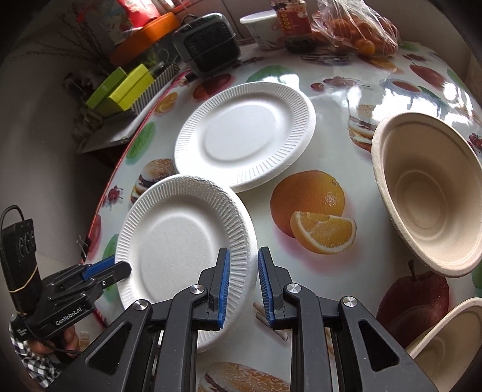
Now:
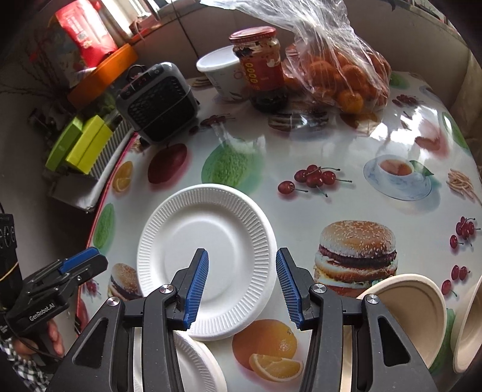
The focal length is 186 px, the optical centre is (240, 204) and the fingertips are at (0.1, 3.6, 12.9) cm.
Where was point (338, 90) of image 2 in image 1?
[354, 37]
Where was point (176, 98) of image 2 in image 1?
[224, 39]
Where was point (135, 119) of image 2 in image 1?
[189, 49]
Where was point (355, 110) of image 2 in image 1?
[369, 52]
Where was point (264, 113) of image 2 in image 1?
[297, 53]
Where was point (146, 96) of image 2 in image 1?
[200, 33]
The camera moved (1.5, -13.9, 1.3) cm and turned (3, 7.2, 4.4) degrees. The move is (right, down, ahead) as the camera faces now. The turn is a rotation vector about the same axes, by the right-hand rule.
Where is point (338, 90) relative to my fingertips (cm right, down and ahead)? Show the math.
Match in image 1: (354, 37)
Lens distortion: too large to triangulate
Estimated depth ≈ 20.4 cm
Right of the camera ≈ 14.2 cm
Down from the camera ≈ -16.6 cm
From the fingertips = (right, down, depth) - fingertips = (14.2, -16.6, 20.4) - (0.1, 3.6, 12.9) = (14.1, -20.2, 7.5) cm
Would closing now pinch that exact spot? no
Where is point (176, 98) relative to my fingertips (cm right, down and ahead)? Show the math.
Match in image 1: (224, 39)
Lens distortion: too large to triangulate
Estimated depth ≈ 25.4 cm
Right of the camera ≈ -10.4 cm
Down from the camera ≈ -17.3 cm
From the fingertips = (right, down, depth) - fingertips = (-10.4, -17.3, 25.4) - (0.1, 3.6, 12.9) = (-10.5, -20.9, 12.5) cm
Would closing now pinch that exact spot? no
